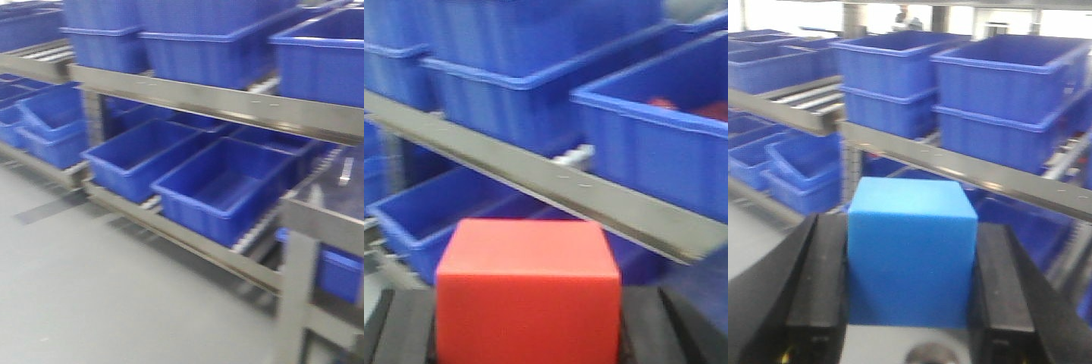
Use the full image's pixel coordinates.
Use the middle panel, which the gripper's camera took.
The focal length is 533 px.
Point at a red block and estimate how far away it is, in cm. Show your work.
Location: (528, 328)
Endpoints: (436, 326), (619, 331)
Span in the image = √((619 − 436)² + (331 − 326)²) = 183 px
Real span ≈ 3.5 cm
Distance = focal length × real span / span in the image = 533 × 3.5 / 183 = 10.2 cm
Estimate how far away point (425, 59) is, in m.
1.221
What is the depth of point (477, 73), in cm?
108.8
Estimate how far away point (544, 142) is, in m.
1.079
